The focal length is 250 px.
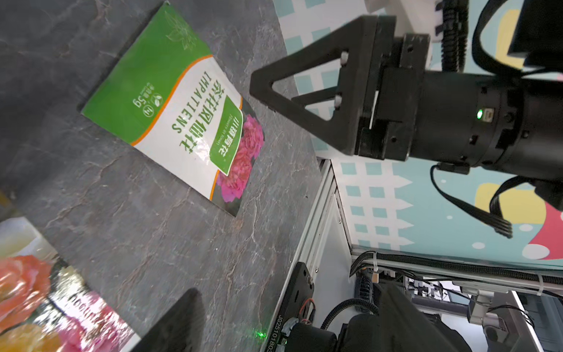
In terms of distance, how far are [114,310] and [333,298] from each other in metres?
0.455

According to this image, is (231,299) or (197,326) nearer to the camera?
(197,326)

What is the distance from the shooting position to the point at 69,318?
0.136 meters

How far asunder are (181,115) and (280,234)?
0.202 metres

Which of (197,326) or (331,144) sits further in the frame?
(331,144)

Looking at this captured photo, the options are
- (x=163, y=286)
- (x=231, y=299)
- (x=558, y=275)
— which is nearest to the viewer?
(x=163, y=286)

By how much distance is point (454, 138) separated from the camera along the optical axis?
0.147 m

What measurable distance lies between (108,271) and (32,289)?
33mm

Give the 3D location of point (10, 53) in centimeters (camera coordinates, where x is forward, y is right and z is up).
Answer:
(11.4, -12.3, 5.3)

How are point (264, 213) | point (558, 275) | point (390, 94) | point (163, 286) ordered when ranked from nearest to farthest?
point (390, 94) < point (163, 286) < point (264, 213) < point (558, 275)

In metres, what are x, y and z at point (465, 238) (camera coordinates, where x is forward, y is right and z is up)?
(0.518, 0.395, -0.125)

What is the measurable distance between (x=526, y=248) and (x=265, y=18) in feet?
2.049

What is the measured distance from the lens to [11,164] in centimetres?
11.6

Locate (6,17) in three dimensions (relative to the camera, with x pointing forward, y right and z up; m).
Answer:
(0.112, -0.124, 0.067)

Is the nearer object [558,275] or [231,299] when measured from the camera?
[231,299]

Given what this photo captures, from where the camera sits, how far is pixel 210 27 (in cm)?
22.3

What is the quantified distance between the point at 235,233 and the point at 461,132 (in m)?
0.206

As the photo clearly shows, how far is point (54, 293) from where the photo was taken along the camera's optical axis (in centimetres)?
13.0

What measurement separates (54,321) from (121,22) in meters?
0.161

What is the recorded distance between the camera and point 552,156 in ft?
0.446

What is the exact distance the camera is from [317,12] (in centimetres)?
36.0

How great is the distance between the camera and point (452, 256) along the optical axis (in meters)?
0.560

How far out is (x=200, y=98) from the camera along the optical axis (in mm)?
207
